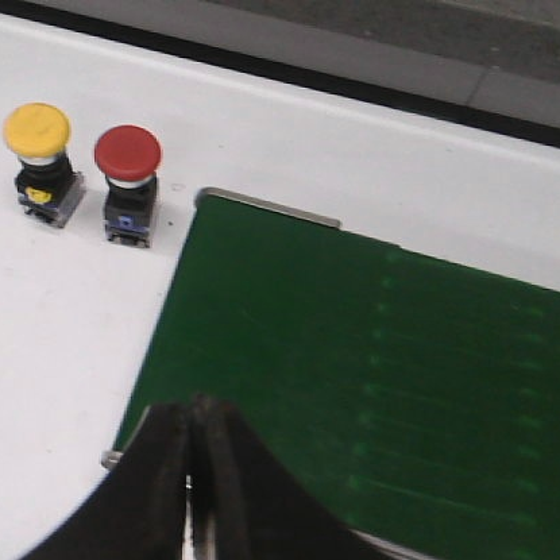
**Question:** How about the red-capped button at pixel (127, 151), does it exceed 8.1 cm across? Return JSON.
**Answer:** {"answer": false}

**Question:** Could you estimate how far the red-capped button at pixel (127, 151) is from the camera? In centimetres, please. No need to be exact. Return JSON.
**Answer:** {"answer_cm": 38}

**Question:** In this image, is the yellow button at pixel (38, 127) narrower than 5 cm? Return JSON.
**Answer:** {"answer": true}

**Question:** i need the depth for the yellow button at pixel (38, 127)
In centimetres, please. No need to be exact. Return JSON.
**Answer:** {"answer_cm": 38}

